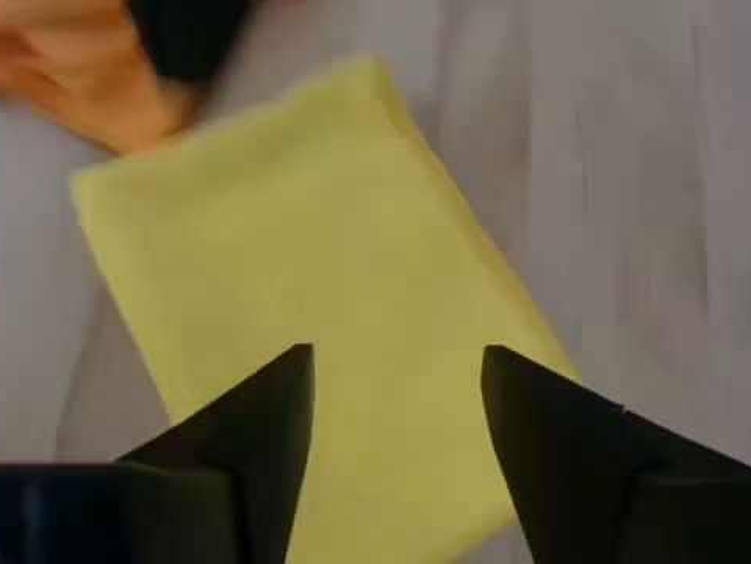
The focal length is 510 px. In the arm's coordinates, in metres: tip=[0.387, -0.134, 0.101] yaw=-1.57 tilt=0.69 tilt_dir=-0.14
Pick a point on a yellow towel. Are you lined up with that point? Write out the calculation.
Yellow towel: at (285, 234)
Going straight down, the gripper lands at: (360, 413)
Gap right in the image ≈ -0.032 m
Gap up in the image ≈ 0.071 m
Image right, in the arm's axes = (cos(yaw), sin(yaw)) = (cos(-1.57), sin(-1.57)) = (0.001, -1.000)
Image up, in the arm's axes = (-sin(yaw), cos(yaw)) = (1.000, 0.001)
Move = gap right × image right + gap up × image up = -0.032 × (0.001, -1.000) + 0.071 × (1.000, 0.001) = (0.071, 0.032) m
Target = tip + move = (0.387, -0.134) + (0.071, 0.032) = (0.458, -0.102) m
Distance to move = √(0.071² + 0.032²) = 0.078 m
Lined up (within 0.02 m)? 0.078 ≥ 0.02, so no
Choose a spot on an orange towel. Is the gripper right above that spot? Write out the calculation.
Orange towel: at (49, 52)
Going straight down, the gripper lands at: (360, 413)
Gap right in the image ≈ -0.134 m
Gap up in the image ≈ 0.145 m
Image right, in the arm's axes = (cos(yaw), sin(yaw)) = (cos(-1.57), sin(-1.57)) = (0.001, -1.000)
Image up, in the arm's axes = (-sin(yaw), cos(yaw)) = (1.000, 0.001)
Move = gap right × image right + gap up × image up = -0.134 × (0.001, -1.000) + 0.145 × (1.000, 0.001) = (0.145, 0.134) m
Target = tip + move = (0.387, -0.134) + (0.145, 0.134) = (0.532, 0.000) m
Distance to move = √(0.145² + 0.134²) = 0.197 m
Lined up (within 0.02 m)? 0.197 ≥ 0.02, so no
